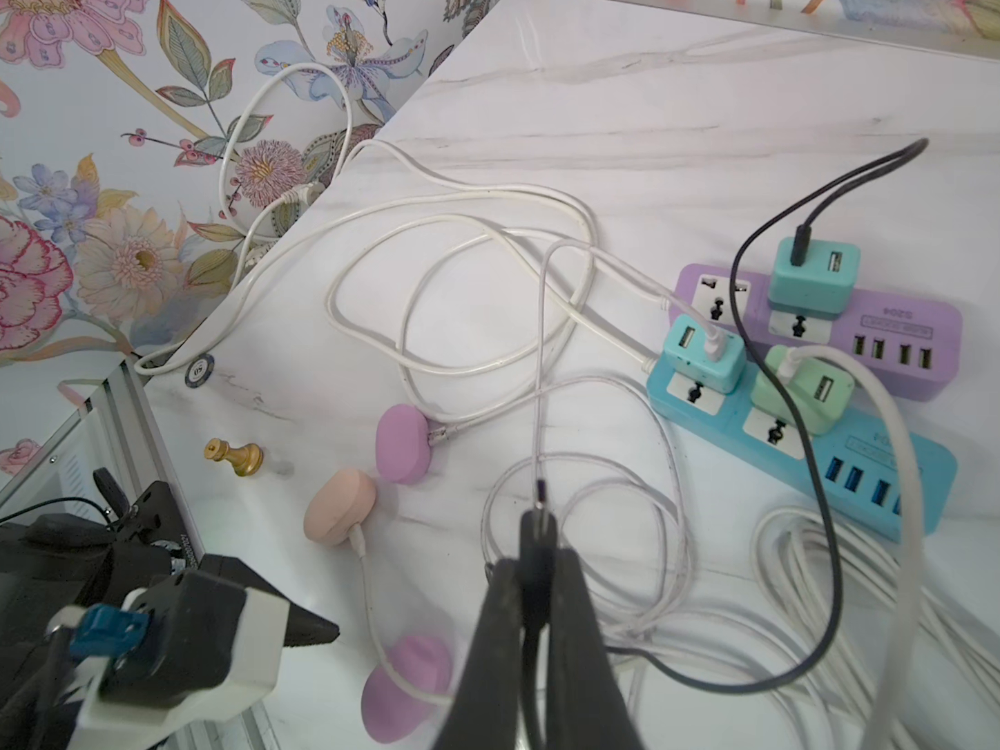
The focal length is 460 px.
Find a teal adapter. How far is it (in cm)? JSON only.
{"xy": [811, 273], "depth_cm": 26.0}
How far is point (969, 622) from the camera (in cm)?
23.3
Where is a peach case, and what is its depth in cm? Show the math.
Location: (341, 507)
Endpoints: (320, 490), (359, 525)
Apparent size = sqrt((359 - 320)^2 + (525 - 490)^2) = 52 px
Real size: about 4.3 cm
Depth = focal length * real size / apparent size = 460 * 4.3 / 52 = 38.0 cm
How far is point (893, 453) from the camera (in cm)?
24.8
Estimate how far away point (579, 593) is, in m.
0.083
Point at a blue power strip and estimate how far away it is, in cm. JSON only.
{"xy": [876, 460], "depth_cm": 24.9}
